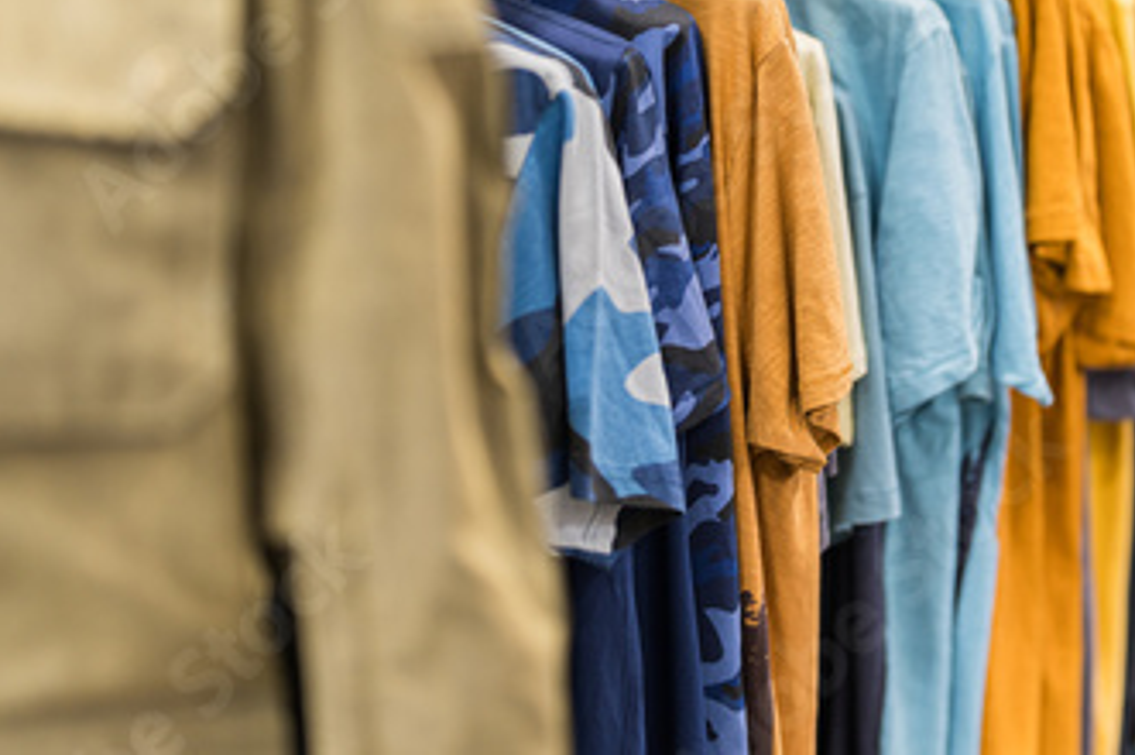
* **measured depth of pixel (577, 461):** 1.35 m.
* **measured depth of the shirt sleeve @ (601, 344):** 1.36 m.
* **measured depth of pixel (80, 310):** 1.12 m.
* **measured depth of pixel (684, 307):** 1.41 m.
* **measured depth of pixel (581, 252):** 1.36 m.
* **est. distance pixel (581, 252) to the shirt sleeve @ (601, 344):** 0.05 m.
